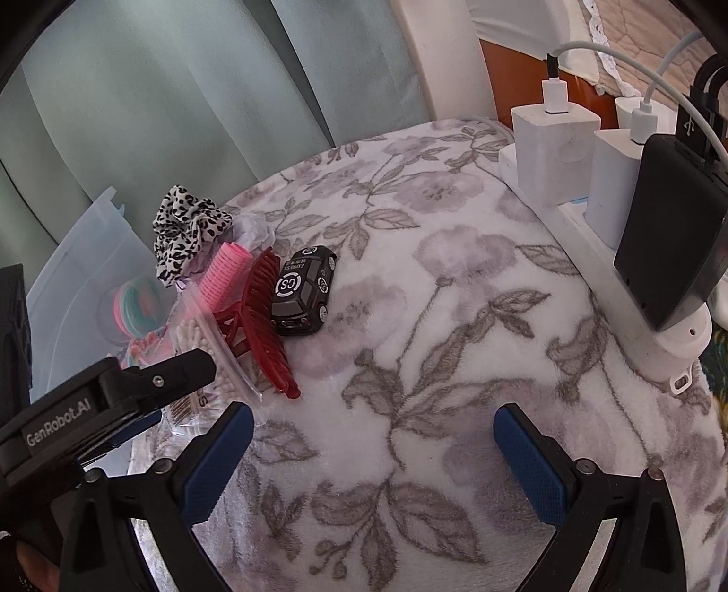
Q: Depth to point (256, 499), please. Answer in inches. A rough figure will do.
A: ~4 inches
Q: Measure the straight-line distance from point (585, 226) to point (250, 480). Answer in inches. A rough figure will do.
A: ~8 inches
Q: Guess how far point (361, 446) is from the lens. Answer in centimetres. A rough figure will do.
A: ~11 centimetres
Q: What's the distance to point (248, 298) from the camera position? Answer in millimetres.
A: ~164 millimetres
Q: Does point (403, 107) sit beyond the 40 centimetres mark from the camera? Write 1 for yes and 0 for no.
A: 0
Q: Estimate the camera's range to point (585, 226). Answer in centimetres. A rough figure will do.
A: ~11 centimetres
